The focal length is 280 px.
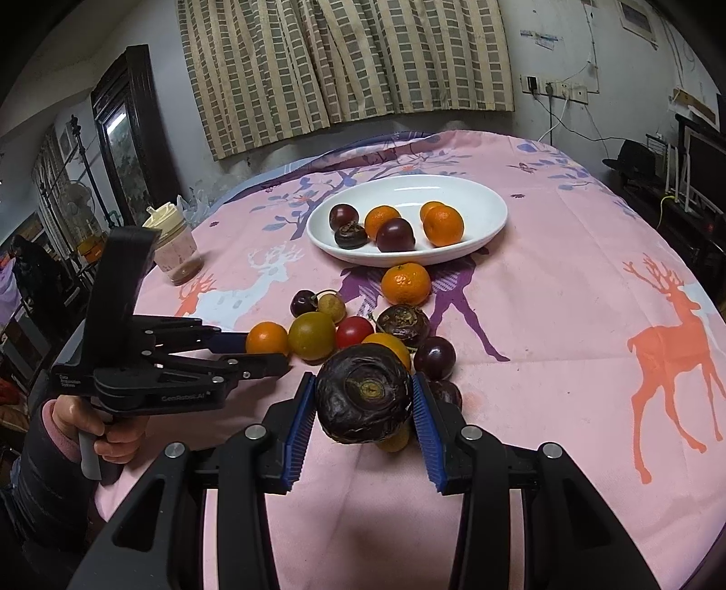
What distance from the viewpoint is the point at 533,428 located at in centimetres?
13.9

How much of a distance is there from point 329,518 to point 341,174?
635 millimetres

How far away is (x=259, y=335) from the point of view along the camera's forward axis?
21.1 centimetres

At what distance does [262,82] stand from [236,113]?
0.19 metres

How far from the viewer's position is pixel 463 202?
14.47 inches

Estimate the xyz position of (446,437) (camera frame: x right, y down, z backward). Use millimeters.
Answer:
(25, 39, -76)

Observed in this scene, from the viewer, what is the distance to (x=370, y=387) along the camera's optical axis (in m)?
0.11

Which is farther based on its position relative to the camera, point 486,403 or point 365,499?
point 486,403

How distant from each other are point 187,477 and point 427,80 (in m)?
1.22

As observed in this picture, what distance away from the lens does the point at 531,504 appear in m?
0.05

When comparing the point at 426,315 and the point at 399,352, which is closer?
the point at 399,352

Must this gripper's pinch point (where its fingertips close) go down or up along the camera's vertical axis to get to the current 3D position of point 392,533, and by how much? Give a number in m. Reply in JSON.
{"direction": "down", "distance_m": 0.083}

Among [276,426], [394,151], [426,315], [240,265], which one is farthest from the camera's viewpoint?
[394,151]

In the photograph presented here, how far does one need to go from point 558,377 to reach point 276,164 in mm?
1451

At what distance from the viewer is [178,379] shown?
0.13 m

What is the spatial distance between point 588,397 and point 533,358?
0.176 feet

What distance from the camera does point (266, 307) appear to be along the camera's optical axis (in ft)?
0.95

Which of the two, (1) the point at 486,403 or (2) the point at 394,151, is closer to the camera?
(1) the point at 486,403

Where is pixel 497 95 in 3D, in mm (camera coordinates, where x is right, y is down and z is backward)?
(505, -810, -738)

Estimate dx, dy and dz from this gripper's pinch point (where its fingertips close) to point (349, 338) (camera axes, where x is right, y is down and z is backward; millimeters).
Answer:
(-13, -15, -76)

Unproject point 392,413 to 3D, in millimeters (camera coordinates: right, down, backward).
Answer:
(11, 42, -107)

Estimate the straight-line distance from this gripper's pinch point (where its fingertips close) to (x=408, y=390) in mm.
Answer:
23

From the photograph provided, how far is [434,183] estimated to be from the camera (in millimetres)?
408

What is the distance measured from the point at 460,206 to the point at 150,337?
39.6 cm

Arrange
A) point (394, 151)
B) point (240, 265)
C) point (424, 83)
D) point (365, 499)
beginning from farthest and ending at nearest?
point (424, 83) > point (394, 151) > point (240, 265) > point (365, 499)

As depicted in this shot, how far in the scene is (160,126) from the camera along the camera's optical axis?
105.5cm

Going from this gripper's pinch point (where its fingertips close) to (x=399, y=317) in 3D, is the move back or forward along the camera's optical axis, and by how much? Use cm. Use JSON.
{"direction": "forward", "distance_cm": 8.4}
